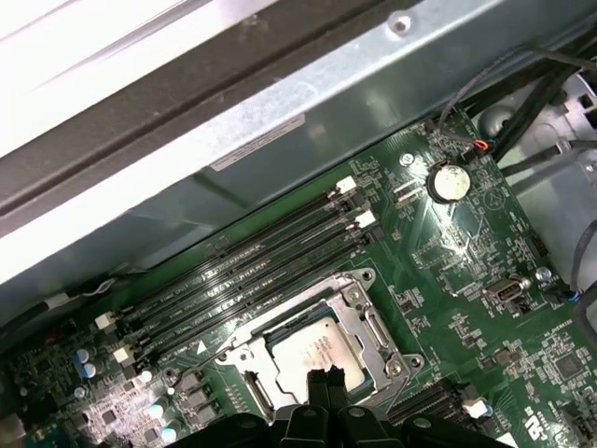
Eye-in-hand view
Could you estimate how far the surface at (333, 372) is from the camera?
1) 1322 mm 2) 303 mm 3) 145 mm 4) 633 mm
3)
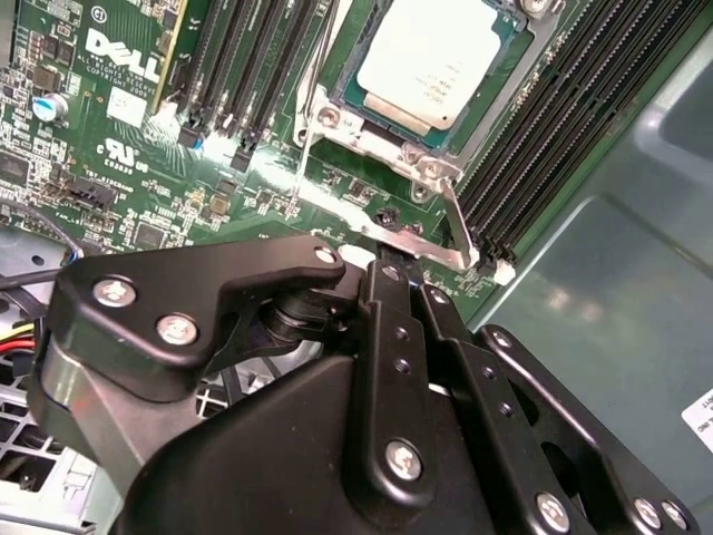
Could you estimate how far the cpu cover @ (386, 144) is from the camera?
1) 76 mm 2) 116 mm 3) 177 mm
3)
